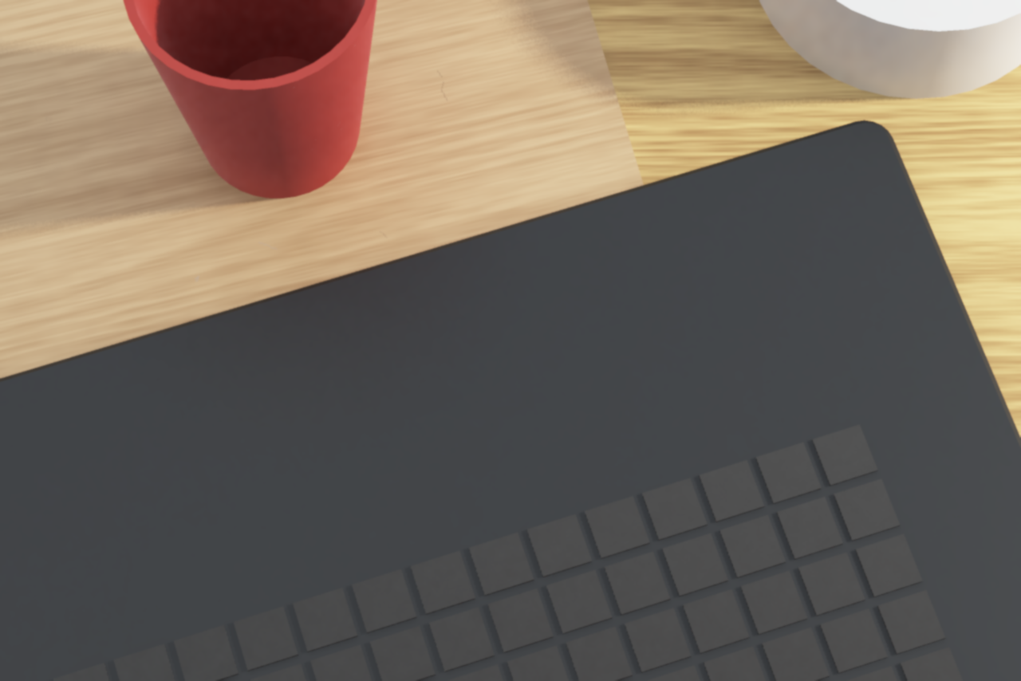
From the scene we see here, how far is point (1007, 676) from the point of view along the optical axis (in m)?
0.76

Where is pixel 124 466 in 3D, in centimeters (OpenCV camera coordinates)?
(-12.1, 4.0, 78.7)

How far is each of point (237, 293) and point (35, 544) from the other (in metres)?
0.11

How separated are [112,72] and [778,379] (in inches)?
9.84

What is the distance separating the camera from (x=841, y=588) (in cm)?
77.2

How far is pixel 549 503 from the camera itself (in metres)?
0.78

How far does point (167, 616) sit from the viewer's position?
770 millimetres

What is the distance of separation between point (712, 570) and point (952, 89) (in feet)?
0.63

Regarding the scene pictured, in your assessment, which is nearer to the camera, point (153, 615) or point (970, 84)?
point (153, 615)

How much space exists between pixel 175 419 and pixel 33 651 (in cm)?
8.5

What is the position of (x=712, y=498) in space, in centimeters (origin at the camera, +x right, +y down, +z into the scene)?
(6.3, 5.0, 78.2)

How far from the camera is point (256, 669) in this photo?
0.76 m

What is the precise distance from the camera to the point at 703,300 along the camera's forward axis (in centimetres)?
80.8

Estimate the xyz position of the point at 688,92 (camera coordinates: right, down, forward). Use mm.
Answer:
(61, -84, 849)

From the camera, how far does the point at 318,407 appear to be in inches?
31.28

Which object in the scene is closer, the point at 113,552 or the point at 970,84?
the point at 113,552

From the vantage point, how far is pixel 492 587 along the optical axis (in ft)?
2.53

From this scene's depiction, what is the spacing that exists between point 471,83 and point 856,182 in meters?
0.14

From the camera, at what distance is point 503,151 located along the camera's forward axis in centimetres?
84.0

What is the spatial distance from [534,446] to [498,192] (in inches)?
3.75

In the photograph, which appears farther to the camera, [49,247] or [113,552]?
[49,247]
